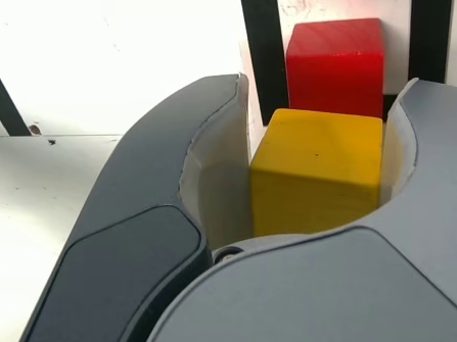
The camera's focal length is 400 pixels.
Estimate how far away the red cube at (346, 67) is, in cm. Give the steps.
True span ≈ 4.0 cm
Edges: (286, 67), (384, 67)
Apparent span = 384 − 286 = 98 px
Distance from the camera = focal length × true span / apparent span = 400 × 4.0 / 98 = 16.3 cm
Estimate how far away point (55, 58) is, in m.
0.241
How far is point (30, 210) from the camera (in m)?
0.334
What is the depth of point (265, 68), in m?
0.216
